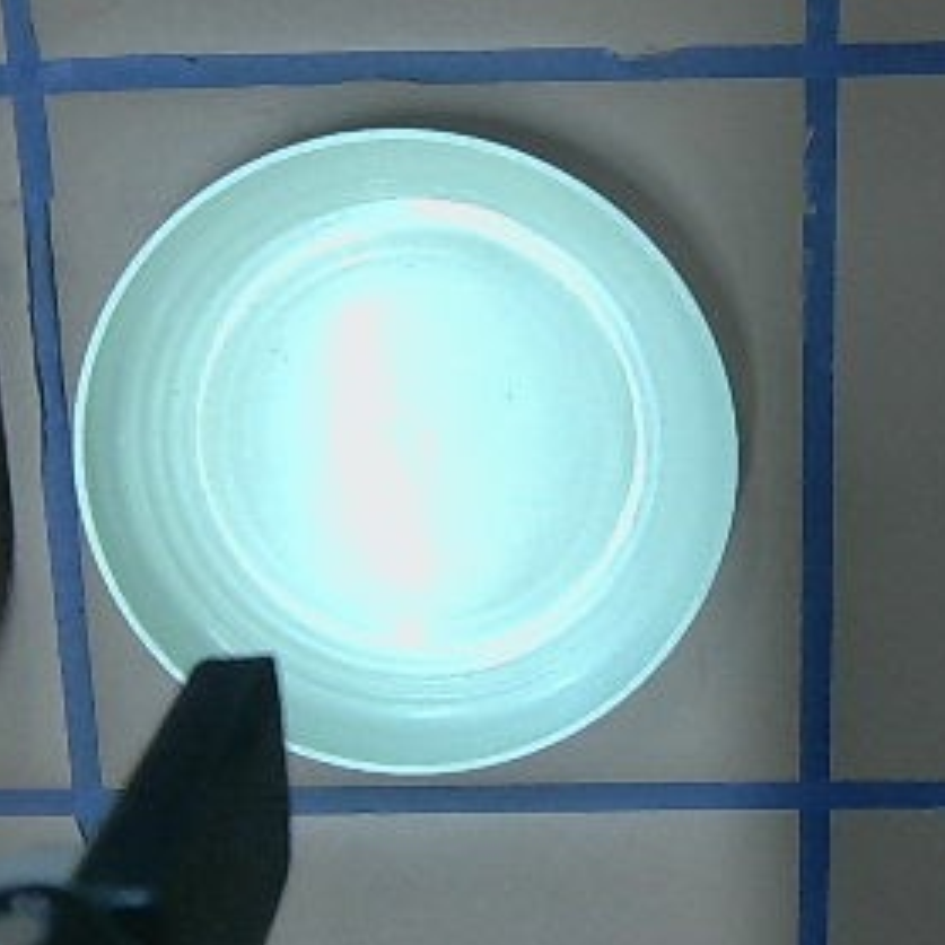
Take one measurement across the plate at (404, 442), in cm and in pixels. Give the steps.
Actual span: about 19.7 cm
Edges: (125, 271), (689, 621)
Span in the image = sqrt((689 - 125)^2 + (621 - 271)^2) = 664 px
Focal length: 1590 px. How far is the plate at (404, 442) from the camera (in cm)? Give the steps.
Depth = focal length * actual span / span in the image = 1590 * 19.7 / 664 = 47.2 cm
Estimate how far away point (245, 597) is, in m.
0.494
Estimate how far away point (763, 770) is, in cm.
51.5
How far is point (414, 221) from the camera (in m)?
0.470
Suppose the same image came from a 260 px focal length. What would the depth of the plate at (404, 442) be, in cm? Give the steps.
Depth = focal length * actual span / span in the image = 260 * 19.7 / 664 = 7.7 cm
